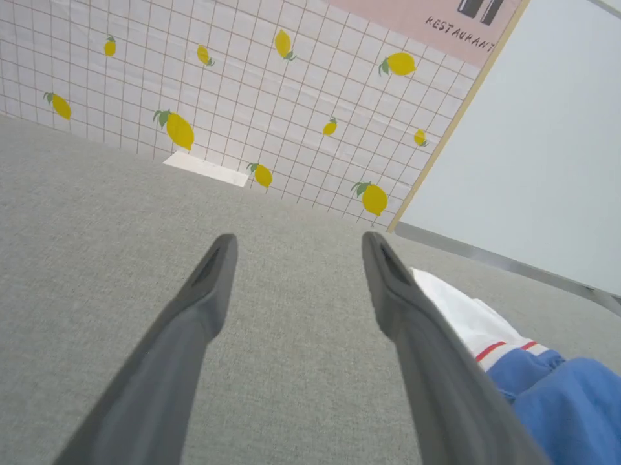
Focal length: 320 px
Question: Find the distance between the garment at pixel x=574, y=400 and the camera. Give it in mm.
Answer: 196 millimetres

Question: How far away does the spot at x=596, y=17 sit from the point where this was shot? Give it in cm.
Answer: 84.3 centimetres

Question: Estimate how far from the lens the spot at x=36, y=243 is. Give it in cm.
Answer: 21.2 centimetres

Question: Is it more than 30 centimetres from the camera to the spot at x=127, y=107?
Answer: yes

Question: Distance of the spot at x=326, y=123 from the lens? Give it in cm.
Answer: 82.1 centimetres

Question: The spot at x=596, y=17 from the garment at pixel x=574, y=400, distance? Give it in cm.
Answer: 113.3 centimetres

